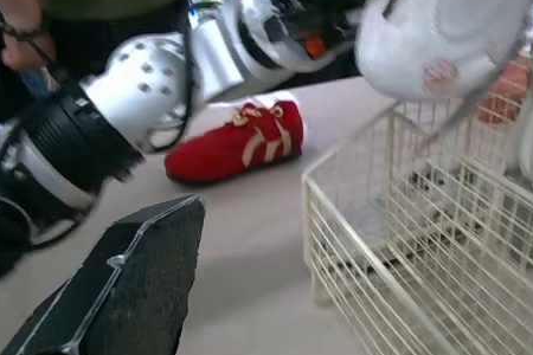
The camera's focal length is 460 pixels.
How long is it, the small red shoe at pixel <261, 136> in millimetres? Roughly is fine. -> 149 mm
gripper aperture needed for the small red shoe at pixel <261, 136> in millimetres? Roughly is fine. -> 55 mm
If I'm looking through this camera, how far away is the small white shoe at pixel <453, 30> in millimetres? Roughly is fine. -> 174 mm
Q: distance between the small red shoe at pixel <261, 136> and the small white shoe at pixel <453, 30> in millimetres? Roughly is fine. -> 336 mm
